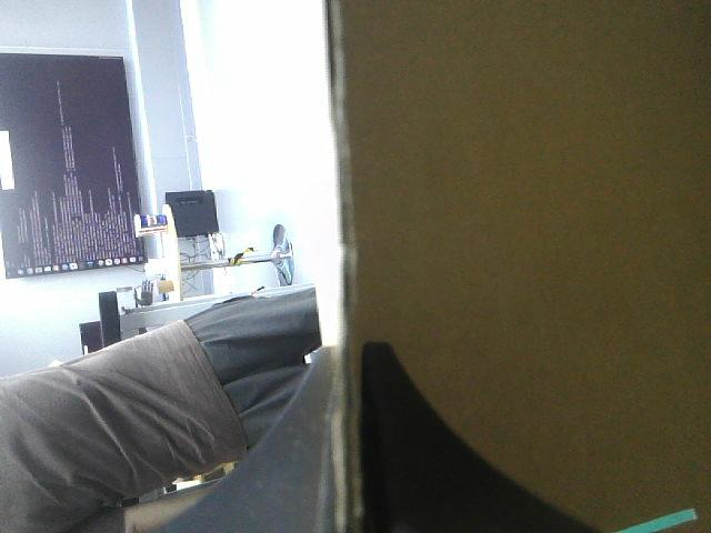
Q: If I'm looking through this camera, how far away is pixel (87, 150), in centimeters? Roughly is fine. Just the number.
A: 351
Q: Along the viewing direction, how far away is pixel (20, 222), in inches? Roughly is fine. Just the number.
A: 131
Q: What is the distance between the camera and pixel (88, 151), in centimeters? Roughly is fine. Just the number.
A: 351
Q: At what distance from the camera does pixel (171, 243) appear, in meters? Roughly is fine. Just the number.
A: 2.55
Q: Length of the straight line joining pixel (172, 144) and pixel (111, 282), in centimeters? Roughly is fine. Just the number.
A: 100
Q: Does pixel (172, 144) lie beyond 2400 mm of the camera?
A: yes
